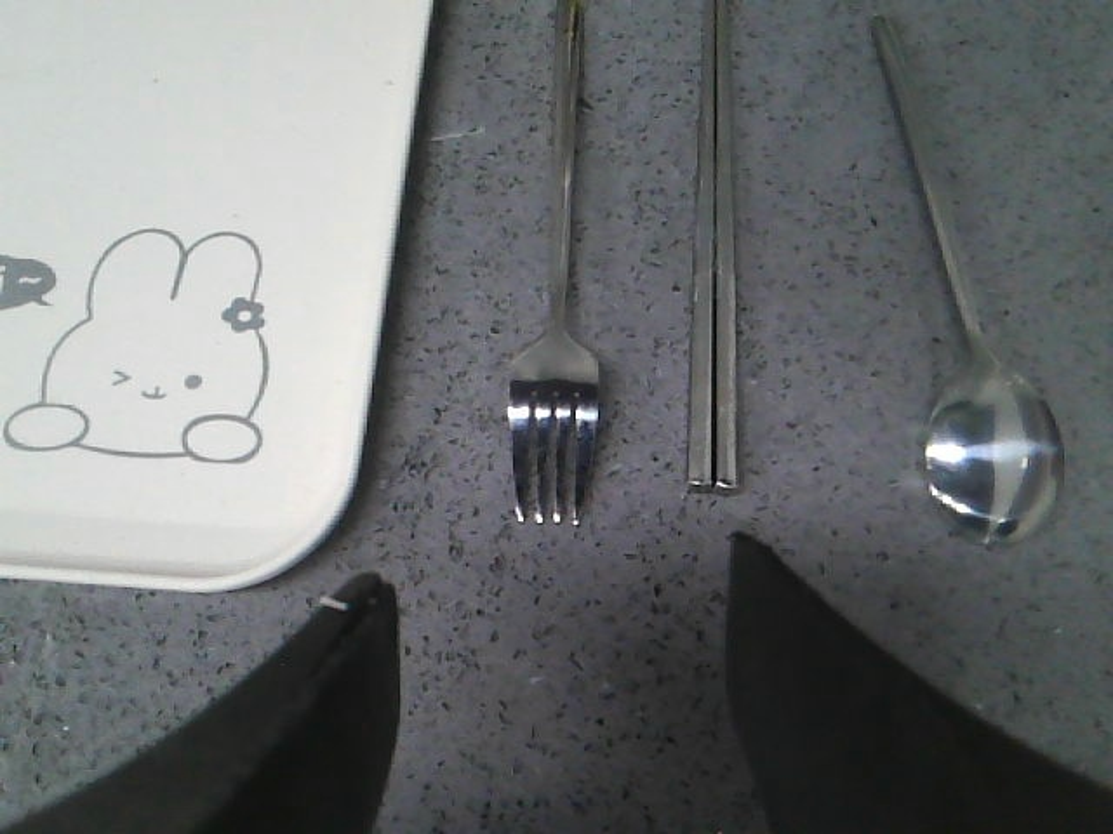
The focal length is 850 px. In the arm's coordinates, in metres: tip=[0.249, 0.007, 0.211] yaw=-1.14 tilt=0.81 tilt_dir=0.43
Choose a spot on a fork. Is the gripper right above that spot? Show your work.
Fork: pixel (553, 374)
Spot straight below the gripper: (573, 710)
Error right in the picture: about -0.003 m
Error up in the picture: about 0.085 m
Picture right, in the arm's axes = (cos(yaw), sin(yaw)) = (cos(-1.14), sin(-1.14)) = (0.418, -0.909)
Picture up, in the arm's axes = (-sin(yaw), cos(yaw)) = (0.909, 0.418)
Move = error right * picture right + error up * picture up = -0.003 * (0.418, -0.909) + 0.085 * (0.909, 0.418) = (0.076, 0.038) m
New position = tip + move = (0.249, 0.007) + (0.076, 0.038) = (0.325, 0.045) m
Distance to move = sqrt(0.076^2 + 0.038^2) = 0.085 m
Lined up (within 0.02 m)? 0.085 >= 0.02, so no
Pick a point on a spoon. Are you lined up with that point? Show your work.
Spoon: pixel (995, 443)
Spot straight below the gripper: (573, 710)
Error right in the picture: about 0.117 m
Error up in the picture: about 0.067 m
Picture right, in the arm's axes = (cos(yaw), sin(yaw)) = (cos(-1.14), sin(-1.14)) = (0.418, -0.909)
Picture up, in the arm's axes = (-sin(yaw), cos(yaw)) = (0.909, 0.418)
Move = error right * picture right + error up * picture up = 0.117 * (0.418, -0.909) + 0.067 * (0.909, 0.418) = (0.110, -0.078) m
New position = tip + move = (0.249, 0.007) + (0.110, -0.078) = (0.359, -0.071) m
Distance to move = sqrt(0.110^2 + (-0.078)^2) = 0.135 m
Lined up (within 0.02 m)? 0.135 >= 0.02, so no
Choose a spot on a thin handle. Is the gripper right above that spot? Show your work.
Thin handle: pixel (910, 112)
Spot straight below the gripper: (573, 710)
Error right in the picture: about 0.115 m
Error up in the picture: about 0.183 m
Picture right, in the arm's axes = (cos(yaw), sin(yaw)) = (cos(-1.14), sin(-1.14)) = (0.418, -0.909)
Picture up, in the arm's axes = (-sin(yaw), cos(yaw)) = (0.909, 0.418)
Move = error right * picture right + error up * picture up = 0.115 * (0.418, -0.909) + 0.183 * (0.909, 0.418) = (0.214, -0.028) m
New position = tip + move = (0.249, 0.007) + (0.214, -0.028) = (0.463, -0.021) m
Distance to move = sqrt(0.214^2 + (-0.028)^2) = 0.216 m
Lined up (within 0.02 m)? 0.216 >= 0.02, so no
